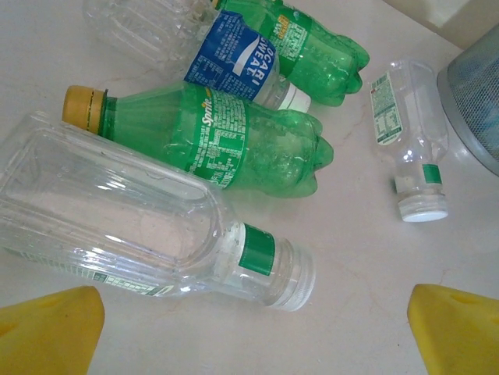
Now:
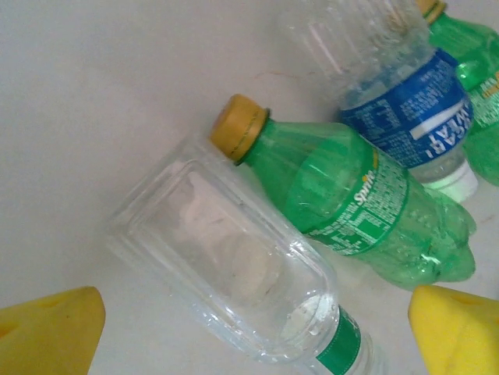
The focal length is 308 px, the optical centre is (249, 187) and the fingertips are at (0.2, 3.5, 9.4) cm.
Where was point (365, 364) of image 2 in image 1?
[287, 254]
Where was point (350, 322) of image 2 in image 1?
[258, 230]
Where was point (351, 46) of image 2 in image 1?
[153, 24]
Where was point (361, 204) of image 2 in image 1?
[211, 125]
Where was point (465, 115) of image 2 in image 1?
[264, 46]
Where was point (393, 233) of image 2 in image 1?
[250, 139]
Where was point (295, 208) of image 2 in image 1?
[163, 151]
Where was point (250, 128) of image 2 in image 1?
[91, 105]
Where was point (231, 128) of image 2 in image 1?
[75, 110]
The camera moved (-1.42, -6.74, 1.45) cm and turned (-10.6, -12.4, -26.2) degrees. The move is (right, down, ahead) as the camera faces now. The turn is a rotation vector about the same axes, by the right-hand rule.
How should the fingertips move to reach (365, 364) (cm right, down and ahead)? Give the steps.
Same point in image 1: (287, 254)
Lens distortion: small
Without the rotation = (287, 254) rotated by (10.6, 12.4, 26.2) degrees = (331, 224)
Parallax in y = 224 − 364 = -140 px
Pixels from centre = 224 − 187 = 37 px
Depth = (focal length × move down − pixels from centre × move ahead) / parallax = (308 × (-6.74) − 37 × 1.45) / (-140) = (-2075.92 − 53.65) / (-140) = -2129.57 / (-140) = 15.2 cm
Right of the camera ≈ 5.8 cm
Down from the camera ≈ 8.9 cm
Offset = (right, down, depth) − fingertips = (5.8, 8.9, 15.2) − (0.2, 3.5, 9.4) = (5.6, 5.4, 5.8) cm
Would the fingertips close on that exact spot? no
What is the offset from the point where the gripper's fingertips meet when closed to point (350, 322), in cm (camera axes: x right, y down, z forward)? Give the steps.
Same point in image 1: (258, 230)
Lens distortion: small
Without the rotation = (258, 230) rotated by (10.6, 12.4, 26.2) degrees = (316, 190)
Parallax in y = 190 − 322 = -132 px
Pixels from centre = 190 − 187 = 3 px
Depth = (focal length × move down − pixels from centre × move ahead) / parallax = (308 × (-6.74) − 3 × 1.45) / (-132) = (-2075.92 − 4.35) / (-132) = -2080.27 / (-132) = 15.8 cm
Right of the camera = (x − centre x) × depth / focal length = (350 − 249) × 15.8 / 308 = 5.2 cm
Down from the camera = (y − centre y) × depth / focal length = (322 − 187) × 15.8 / 308 = 6.9 cm
Offset = (right, down, depth) − fingertips = (5.2, 6.9, 15.8) − (0.2, 3.5, 9.4) = (5.0, 3.4, 6.4) cm
Would the fingertips close on that exact spot? no
